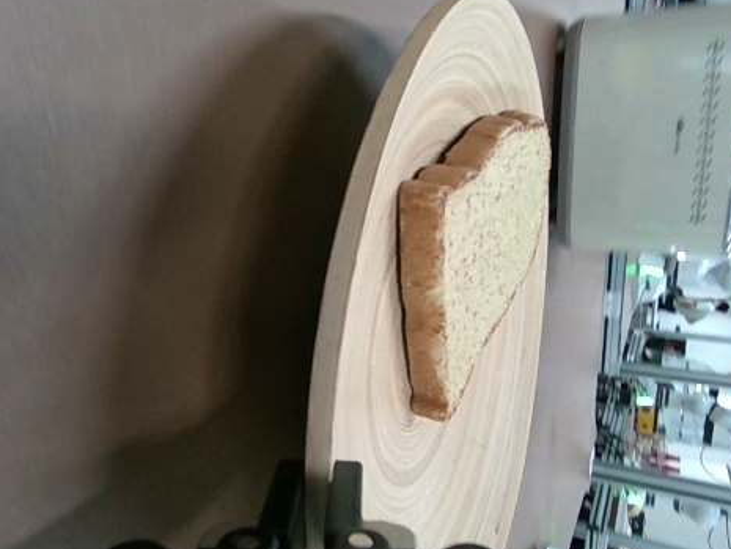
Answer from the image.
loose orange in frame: No
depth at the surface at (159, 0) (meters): 0.157
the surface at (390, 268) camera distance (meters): 0.231
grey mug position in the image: Not visible
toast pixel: (484, 243)
